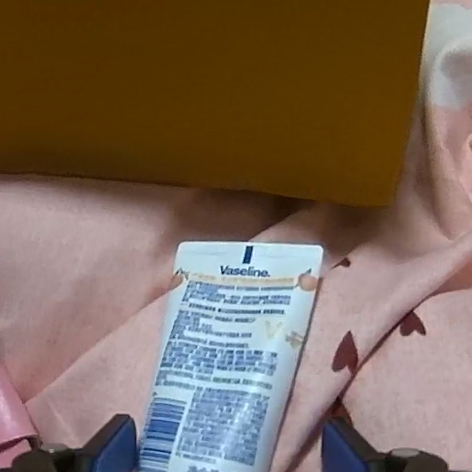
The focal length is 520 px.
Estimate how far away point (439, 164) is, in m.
0.24
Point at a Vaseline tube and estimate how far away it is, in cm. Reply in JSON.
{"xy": [240, 303], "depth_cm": 18.1}
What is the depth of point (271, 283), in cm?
18.0
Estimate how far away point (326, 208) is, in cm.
23.8
